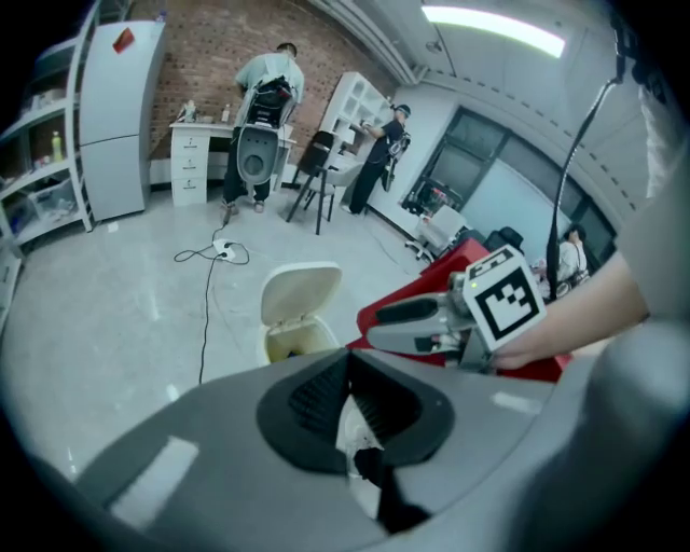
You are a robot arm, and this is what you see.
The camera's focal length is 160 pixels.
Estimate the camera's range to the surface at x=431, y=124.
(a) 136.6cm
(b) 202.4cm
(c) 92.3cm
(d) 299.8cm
(b)
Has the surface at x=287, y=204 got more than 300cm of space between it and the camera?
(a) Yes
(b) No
(b)
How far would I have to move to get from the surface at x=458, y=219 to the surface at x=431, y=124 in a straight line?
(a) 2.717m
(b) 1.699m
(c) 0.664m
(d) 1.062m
(b)
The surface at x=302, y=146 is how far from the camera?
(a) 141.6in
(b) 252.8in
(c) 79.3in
(c)
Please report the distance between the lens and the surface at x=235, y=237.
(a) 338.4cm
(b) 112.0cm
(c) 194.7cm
(b)
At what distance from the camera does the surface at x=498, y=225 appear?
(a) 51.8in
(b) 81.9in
(b)
